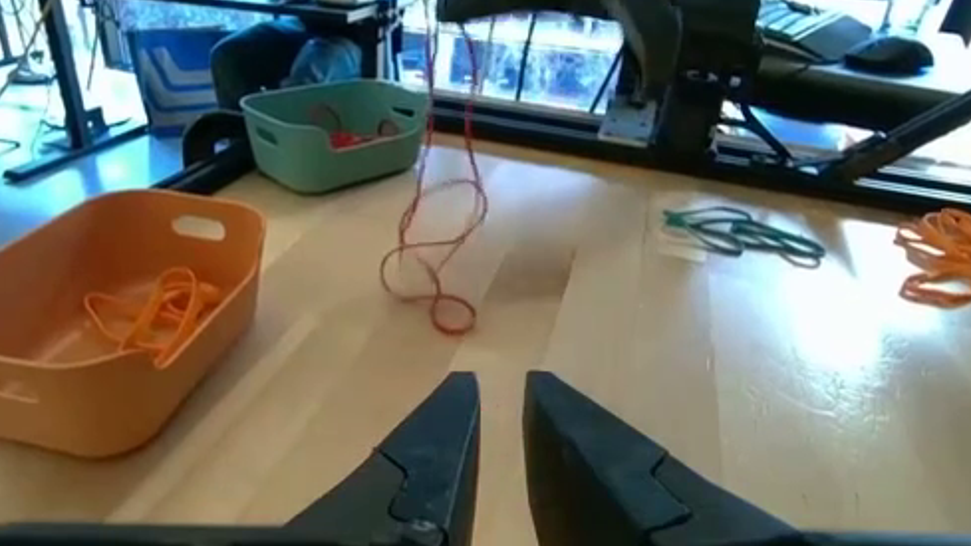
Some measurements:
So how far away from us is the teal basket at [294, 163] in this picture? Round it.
About 50 centimeters.
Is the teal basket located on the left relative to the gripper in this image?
Yes.
